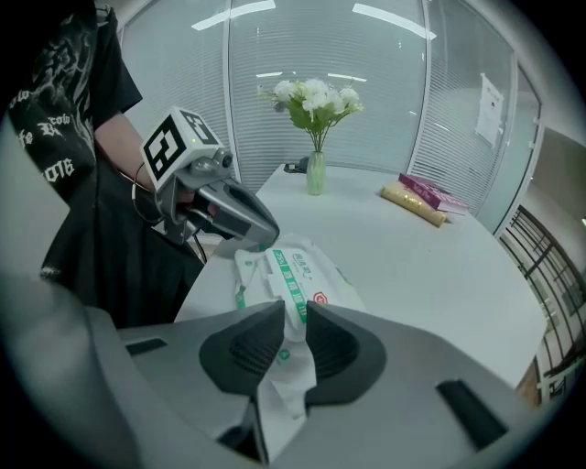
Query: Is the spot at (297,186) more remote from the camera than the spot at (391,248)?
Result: yes
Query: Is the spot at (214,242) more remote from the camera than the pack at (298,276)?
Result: yes
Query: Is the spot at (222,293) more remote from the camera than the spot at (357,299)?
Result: yes
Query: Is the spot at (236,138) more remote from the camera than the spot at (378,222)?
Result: yes
